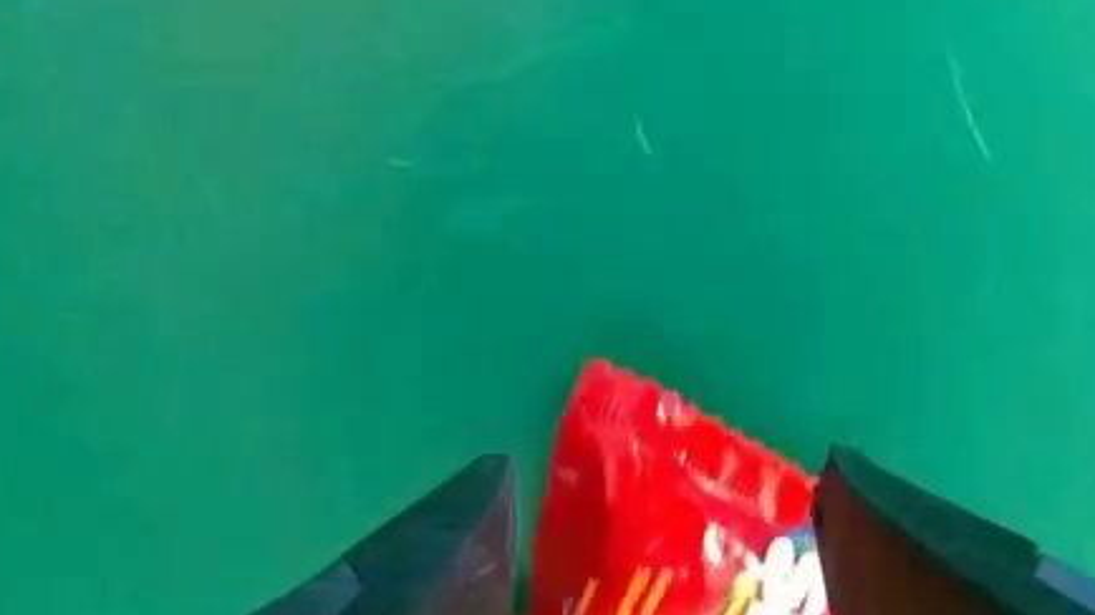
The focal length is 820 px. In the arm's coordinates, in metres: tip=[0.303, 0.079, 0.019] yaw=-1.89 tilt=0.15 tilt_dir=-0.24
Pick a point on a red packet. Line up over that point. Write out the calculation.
Red packet: at (659, 611)
Where the gripper would land: (669, 456)
Offset right in the picture: about -0.001 m
Offset up in the picture: about -0.022 m
Picture right, in the arm's axes = (cos(yaw), sin(yaw)) = (cos(-1.89), sin(-1.89)) = (-0.314, -0.949)
Picture up, in the arm's axes = (-sin(yaw), cos(yaw)) = (0.949, -0.314)
Move = offset right * picture right + offset up * picture up = -0.001 * (-0.314, -0.949) + (-0.022) * (0.949, -0.314) = (-0.021, 0.008) m
Goal = tip + move = (0.303, 0.079) + (-0.021, 0.008) = (0.282, 0.087) m
Length of the move = sqrt((-0.021)^2 + 0.008^2) = 0.022 m
Lined up before moving (within 0.02 m)? 0.022 >= 0.02, so no
